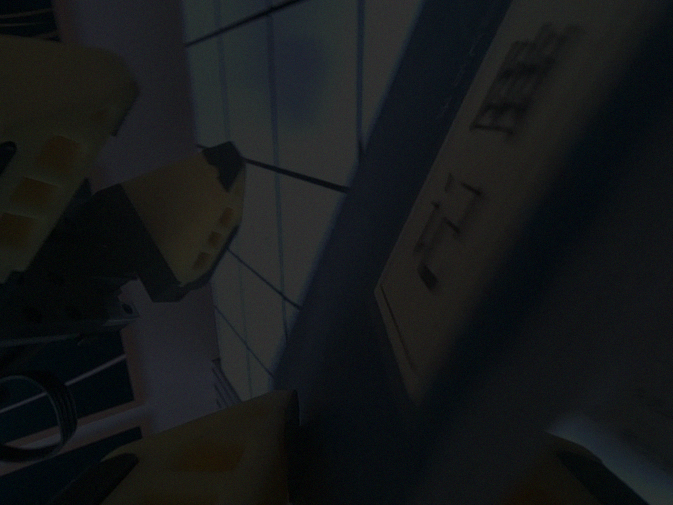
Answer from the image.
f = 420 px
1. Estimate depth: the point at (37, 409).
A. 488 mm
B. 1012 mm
A
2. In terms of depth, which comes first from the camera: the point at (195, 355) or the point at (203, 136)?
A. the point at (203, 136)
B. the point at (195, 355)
A
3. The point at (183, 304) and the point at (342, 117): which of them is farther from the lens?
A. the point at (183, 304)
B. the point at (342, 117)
A
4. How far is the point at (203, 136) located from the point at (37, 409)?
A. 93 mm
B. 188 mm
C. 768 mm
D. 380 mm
D
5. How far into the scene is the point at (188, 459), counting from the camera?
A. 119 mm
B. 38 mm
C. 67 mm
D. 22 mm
C
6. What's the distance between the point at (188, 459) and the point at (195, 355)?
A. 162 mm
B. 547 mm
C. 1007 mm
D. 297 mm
B
